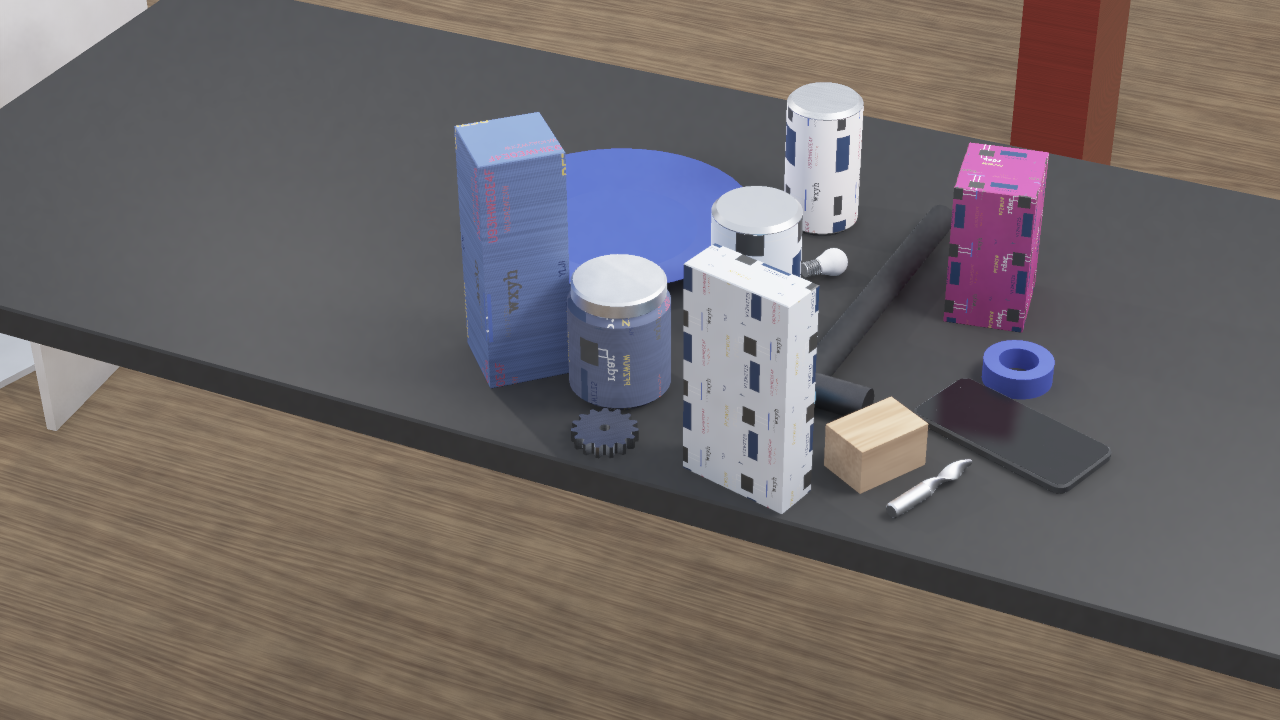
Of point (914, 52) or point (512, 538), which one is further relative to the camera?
point (914, 52)

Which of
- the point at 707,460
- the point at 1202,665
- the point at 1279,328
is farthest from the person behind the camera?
the point at 1279,328

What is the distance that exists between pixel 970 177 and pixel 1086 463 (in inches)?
10.37

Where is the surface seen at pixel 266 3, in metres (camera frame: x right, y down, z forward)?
(-0.398, -0.380, 2.390)

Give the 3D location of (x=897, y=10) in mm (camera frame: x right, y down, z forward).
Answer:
(451, -612, 3924)

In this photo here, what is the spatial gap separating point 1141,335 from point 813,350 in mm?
379

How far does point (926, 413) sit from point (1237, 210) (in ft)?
1.472

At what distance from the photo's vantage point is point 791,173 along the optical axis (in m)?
1.963

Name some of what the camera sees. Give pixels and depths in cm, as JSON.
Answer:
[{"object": "jar", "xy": [619, 332], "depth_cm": 172.0}, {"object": "gear", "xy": [604, 433], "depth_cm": 172.5}]

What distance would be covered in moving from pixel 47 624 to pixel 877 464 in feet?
4.215

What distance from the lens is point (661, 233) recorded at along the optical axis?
6.504ft

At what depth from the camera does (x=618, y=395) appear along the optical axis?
175.3cm

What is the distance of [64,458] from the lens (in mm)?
2861

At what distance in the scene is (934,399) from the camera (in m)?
1.762

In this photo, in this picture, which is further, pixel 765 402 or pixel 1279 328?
pixel 1279 328

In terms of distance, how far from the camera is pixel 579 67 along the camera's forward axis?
2.260 metres

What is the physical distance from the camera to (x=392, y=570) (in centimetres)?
267.0

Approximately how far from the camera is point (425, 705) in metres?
2.477
